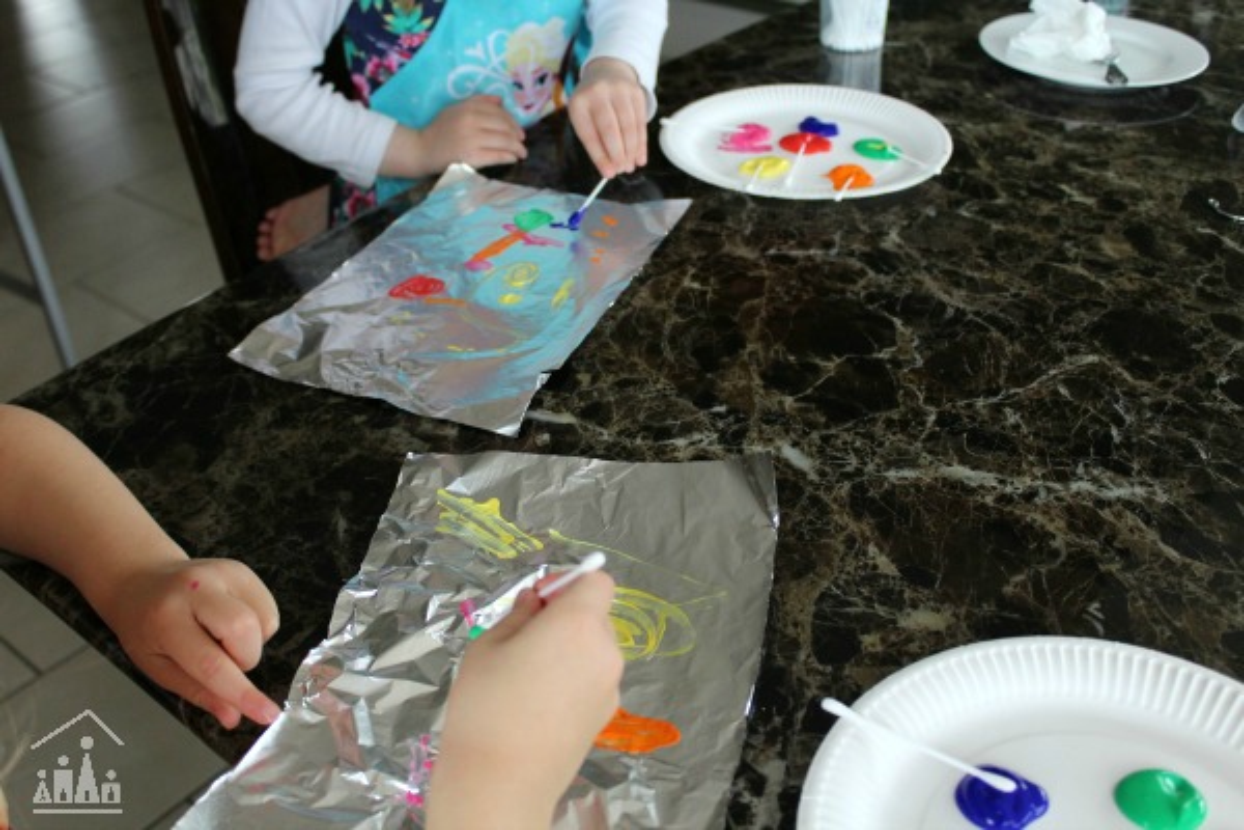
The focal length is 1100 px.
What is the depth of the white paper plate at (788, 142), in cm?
103.8
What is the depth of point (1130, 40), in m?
1.16
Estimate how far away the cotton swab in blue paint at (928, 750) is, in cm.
48.5
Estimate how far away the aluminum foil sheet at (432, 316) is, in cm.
82.1
